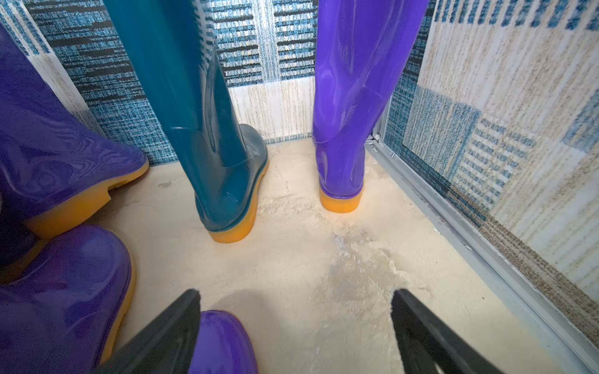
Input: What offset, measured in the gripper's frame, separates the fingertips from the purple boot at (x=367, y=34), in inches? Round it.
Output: Right by 2 in, up by 5 in and forward by 6 in
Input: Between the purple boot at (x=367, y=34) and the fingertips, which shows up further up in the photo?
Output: The purple boot at (x=367, y=34)
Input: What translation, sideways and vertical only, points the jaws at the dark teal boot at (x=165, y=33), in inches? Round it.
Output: Left by 3 in and up by 4 in
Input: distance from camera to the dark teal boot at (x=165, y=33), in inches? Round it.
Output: Roughly 5 in
